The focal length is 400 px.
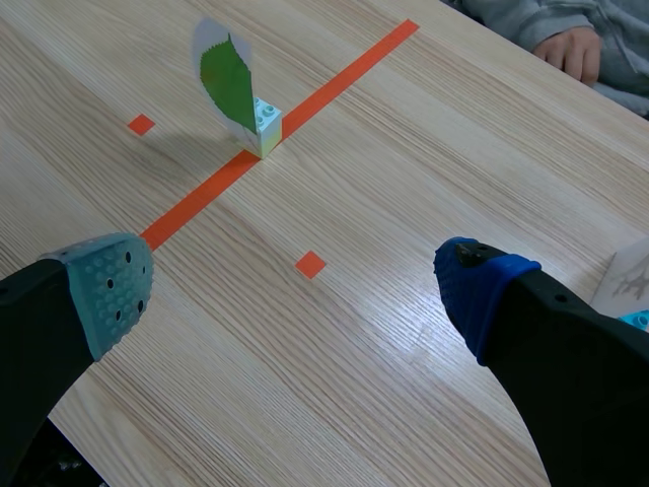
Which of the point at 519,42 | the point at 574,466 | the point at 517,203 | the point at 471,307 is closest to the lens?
the point at 574,466

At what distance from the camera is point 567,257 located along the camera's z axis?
1.197ft

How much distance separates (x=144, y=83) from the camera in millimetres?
405

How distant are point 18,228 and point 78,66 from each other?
18.9 cm

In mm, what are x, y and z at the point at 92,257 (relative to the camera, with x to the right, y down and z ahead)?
(-56, 4, 93)

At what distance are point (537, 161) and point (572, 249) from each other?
100mm

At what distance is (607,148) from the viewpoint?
16.80 inches

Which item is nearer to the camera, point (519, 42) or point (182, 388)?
point (182, 388)

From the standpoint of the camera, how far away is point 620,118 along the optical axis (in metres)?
0.448

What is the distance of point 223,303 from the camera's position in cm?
31.6

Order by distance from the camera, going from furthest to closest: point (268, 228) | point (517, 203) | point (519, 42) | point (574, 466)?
point (519, 42), point (517, 203), point (268, 228), point (574, 466)

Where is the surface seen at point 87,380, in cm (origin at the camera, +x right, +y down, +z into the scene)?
(-17.4, 10.0, 28.2)

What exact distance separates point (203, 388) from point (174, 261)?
0.105 meters

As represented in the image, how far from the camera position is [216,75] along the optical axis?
0.304 m

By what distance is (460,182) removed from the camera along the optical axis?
390mm

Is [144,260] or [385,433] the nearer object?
[144,260]

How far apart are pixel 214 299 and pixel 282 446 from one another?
0.121 metres

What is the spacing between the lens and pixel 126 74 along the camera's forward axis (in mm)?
408

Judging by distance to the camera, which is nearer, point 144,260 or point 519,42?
point 144,260

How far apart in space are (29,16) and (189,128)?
0.784ft

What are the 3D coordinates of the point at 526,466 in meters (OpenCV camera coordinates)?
(0.144, 0.164, 0.286)

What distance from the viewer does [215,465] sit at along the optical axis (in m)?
0.268

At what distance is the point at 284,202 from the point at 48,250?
19.8 centimetres
